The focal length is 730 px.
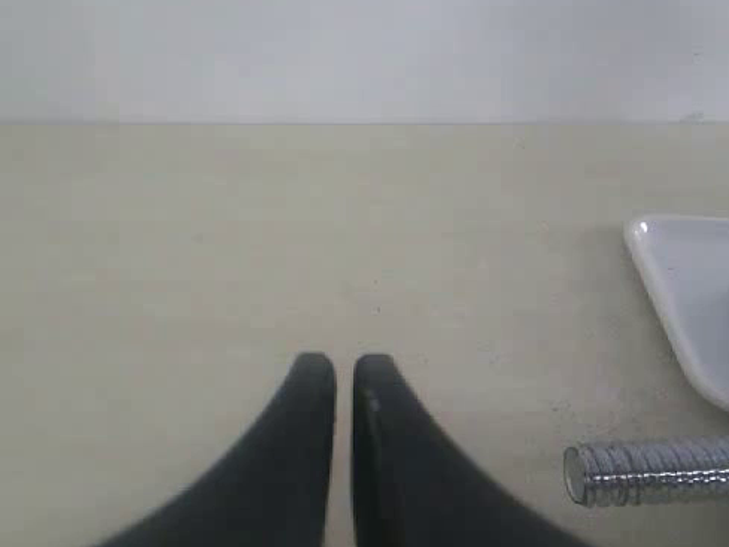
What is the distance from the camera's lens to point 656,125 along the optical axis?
667 mm

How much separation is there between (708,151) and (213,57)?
1.389 feet

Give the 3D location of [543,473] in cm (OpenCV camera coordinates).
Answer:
(8.2, 9.1, 34.5)

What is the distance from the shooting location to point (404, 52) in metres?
0.609

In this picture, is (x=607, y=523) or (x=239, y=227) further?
(x=239, y=227)

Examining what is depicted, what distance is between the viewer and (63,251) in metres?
0.488

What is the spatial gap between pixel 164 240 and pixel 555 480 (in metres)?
0.297

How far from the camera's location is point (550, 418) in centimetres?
37.2

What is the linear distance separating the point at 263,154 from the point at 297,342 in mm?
242

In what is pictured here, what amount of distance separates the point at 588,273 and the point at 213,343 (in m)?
0.239

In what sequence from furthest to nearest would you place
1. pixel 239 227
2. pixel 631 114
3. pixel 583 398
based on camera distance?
1. pixel 631 114
2. pixel 239 227
3. pixel 583 398

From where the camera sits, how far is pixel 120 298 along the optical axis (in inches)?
17.59

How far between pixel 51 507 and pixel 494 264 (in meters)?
0.291

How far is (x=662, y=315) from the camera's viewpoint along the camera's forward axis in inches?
17.22

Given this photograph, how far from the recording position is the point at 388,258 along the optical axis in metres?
0.486

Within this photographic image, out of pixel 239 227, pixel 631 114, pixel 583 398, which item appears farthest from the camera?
pixel 631 114

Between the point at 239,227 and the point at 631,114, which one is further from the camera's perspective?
the point at 631,114

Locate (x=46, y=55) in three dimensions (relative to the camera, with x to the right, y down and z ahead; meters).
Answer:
(-0.259, -0.178, 0.591)

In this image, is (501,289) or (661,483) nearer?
(661,483)

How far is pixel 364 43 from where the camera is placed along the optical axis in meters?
0.601

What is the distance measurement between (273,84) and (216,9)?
0.254 ft

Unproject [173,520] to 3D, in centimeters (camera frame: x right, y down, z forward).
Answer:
(-1.9, 2.4, 7.3)

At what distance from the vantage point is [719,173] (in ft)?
1.940
